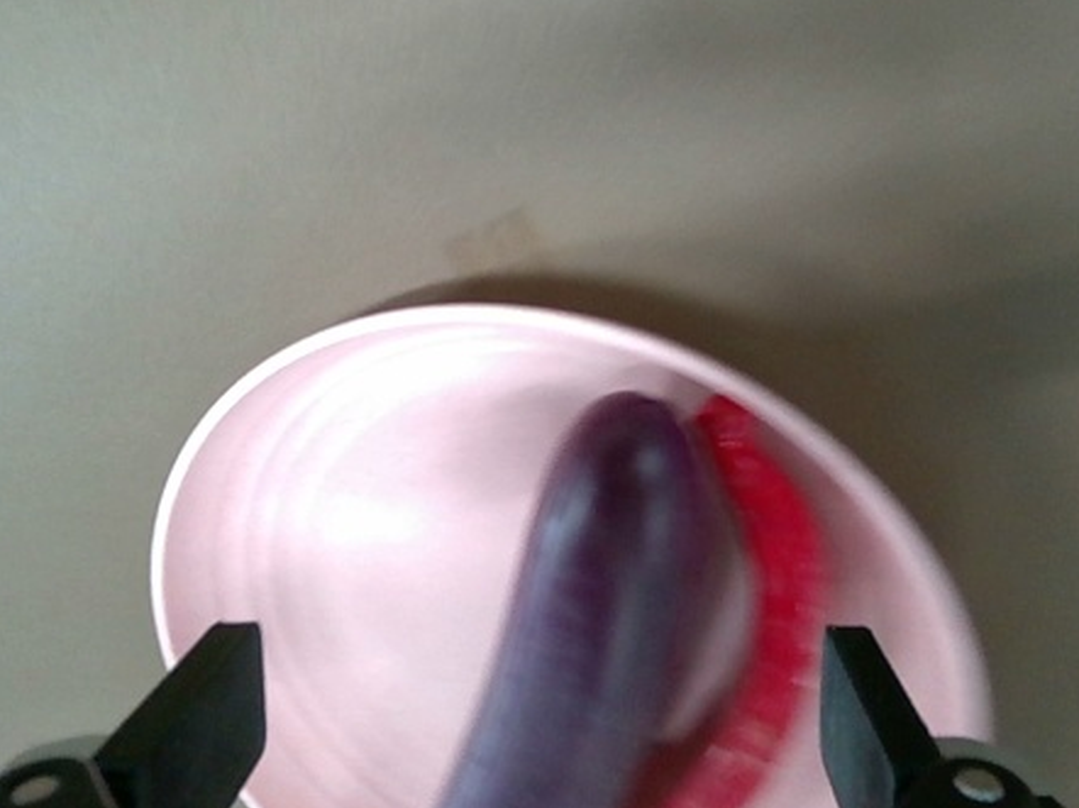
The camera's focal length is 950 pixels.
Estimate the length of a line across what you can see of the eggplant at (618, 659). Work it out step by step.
True size ≈ 4.0 cm
Edge pixels: (505, 620), (681, 681)
Apparent size = √((681 − 505)² + (681 − 620)²) = 186 px
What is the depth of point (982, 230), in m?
0.187
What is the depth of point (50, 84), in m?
0.223
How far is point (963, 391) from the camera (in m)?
0.199
